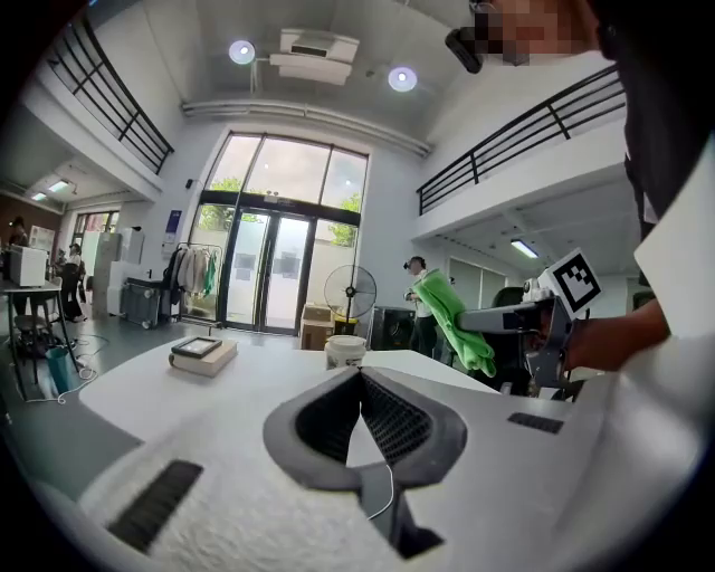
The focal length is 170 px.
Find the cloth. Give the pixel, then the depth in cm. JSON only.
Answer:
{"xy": [453, 322], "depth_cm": 20.2}

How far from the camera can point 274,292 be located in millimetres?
3095

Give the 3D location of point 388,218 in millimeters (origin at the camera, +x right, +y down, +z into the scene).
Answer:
(665, -1426, 3500)

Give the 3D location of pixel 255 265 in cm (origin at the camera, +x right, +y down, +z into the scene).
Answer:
(-198.6, -36.0, 297.6)

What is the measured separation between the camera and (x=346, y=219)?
11.344 ft

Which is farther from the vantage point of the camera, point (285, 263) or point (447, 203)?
point (285, 263)

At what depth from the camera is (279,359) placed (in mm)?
606

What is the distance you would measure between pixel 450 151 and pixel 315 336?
4.423 metres

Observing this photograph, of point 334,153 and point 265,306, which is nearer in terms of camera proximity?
point 265,306

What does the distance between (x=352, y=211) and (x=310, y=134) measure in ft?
7.214

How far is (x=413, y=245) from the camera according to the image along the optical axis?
367.0 cm

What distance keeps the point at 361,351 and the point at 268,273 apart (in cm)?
323.9

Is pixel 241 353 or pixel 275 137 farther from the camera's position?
pixel 275 137

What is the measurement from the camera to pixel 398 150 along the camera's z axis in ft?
11.823

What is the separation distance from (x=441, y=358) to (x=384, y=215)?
3.240 meters

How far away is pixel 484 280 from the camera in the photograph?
4477mm

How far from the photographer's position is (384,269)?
3.456m

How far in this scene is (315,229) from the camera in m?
3.300

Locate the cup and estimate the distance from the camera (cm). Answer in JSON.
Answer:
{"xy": [345, 351], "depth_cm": 32.3}
